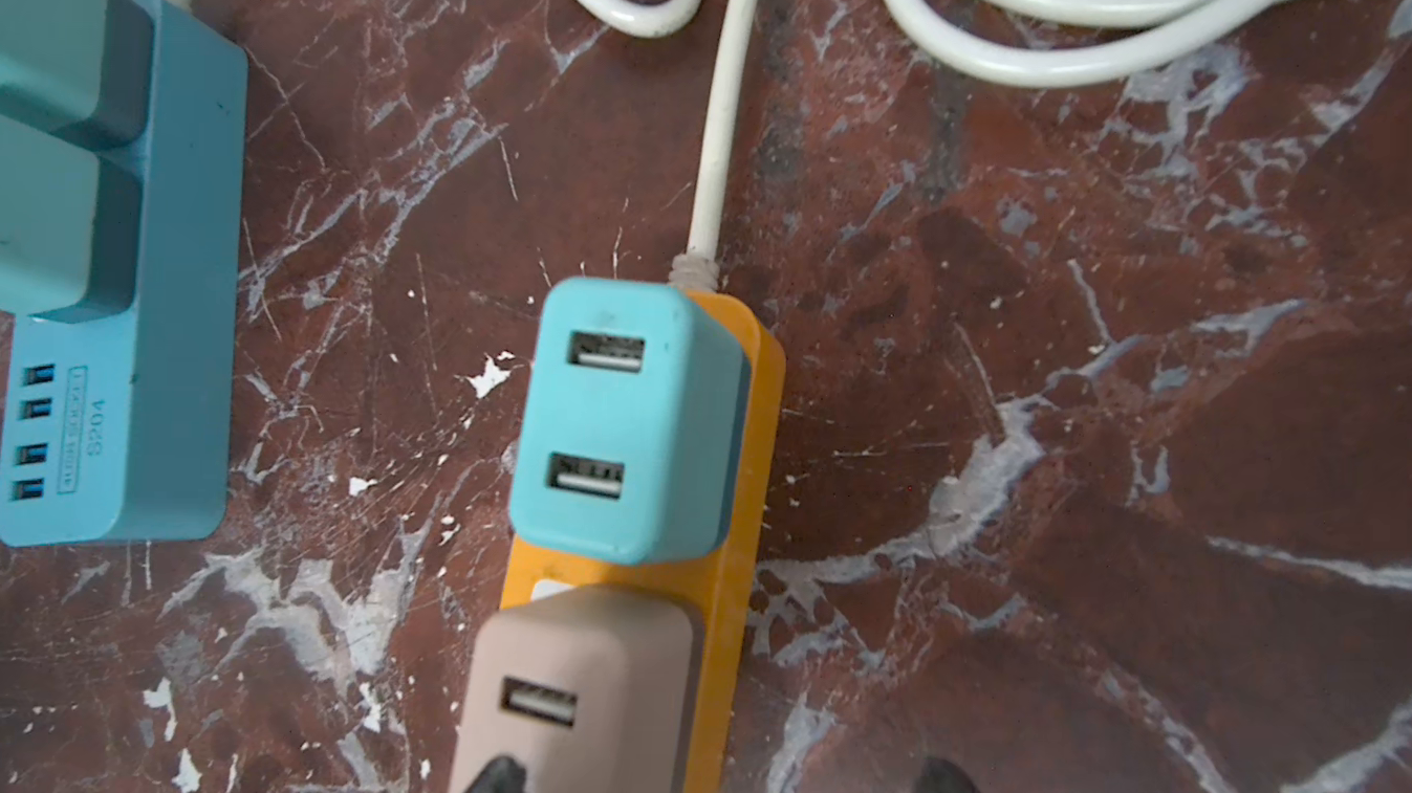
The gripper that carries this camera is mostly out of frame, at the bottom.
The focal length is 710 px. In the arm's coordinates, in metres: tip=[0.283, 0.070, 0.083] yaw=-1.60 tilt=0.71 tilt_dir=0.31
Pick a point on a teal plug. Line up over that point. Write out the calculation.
Teal plug: pixel (610, 416)
Going straight down, the gripper lands at: (804, 684)
Gap right in the picture: about -0.017 m
Gap up in the picture: about 0.049 m
Picture right, in the arm's axes = (cos(yaw), sin(yaw)) = (cos(-1.60), sin(-1.60)) = (-0.029, -1.000)
Picture up, in the arm's axes = (-sin(yaw), cos(yaw)) = (1.000, -0.029)
Move = gap right * picture right + gap up * picture up = -0.017 * (-0.029, -1.000) + 0.049 * (1.000, -0.029) = (0.049, 0.016) m
New position = tip + move = (0.283, 0.070) + (0.049, 0.016) = (0.332, 0.086) m
Distance to move = sqrt(0.049^2 + 0.016^2) = 0.052 m
Lined up before moving (within 0.02 m)? 0.052 >= 0.02, so no
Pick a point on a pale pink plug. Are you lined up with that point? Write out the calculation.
Pale pink plug: pixel (580, 660)
Going straight down, the gripper lands at: (804, 684)
Gap right in the picture: about -0.021 m
Gap up in the picture: about 0.014 m
Picture right, in the arm's axes = (cos(yaw), sin(yaw)) = (cos(-1.60), sin(-1.60)) = (-0.029, -1.000)
Picture up, in the arm's axes = (-sin(yaw), cos(yaw)) = (1.000, -0.029)
Move = gap right * picture right + gap up * picture up = -0.021 * (-0.029, -1.000) + 0.014 * (1.000, -0.029) = (0.015, 0.021) m
New position = tip + move = (0.283, 0.070) + (0.015, 0.021) = (0.298, 0.091) m
Distance to move = sqrt(0.015^2 + 0.021^2) = 0.026 m
Lined up (within 0.02 m)? 0.026 >= 0.02, so no
